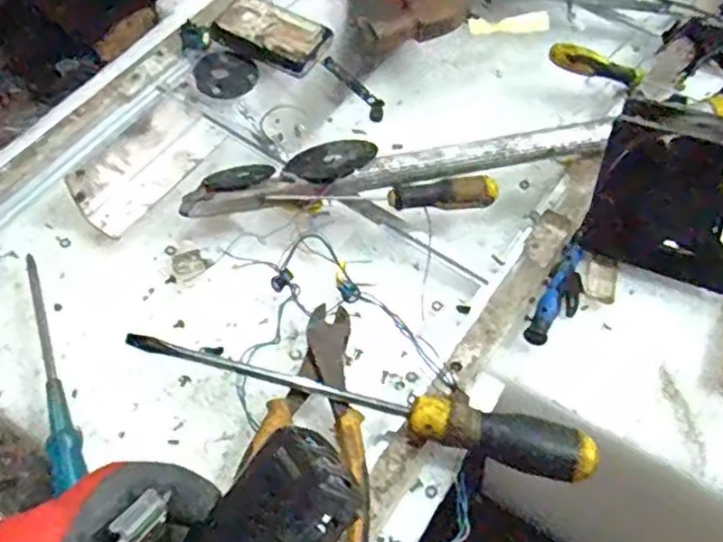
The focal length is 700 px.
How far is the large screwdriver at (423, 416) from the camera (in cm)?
45.8
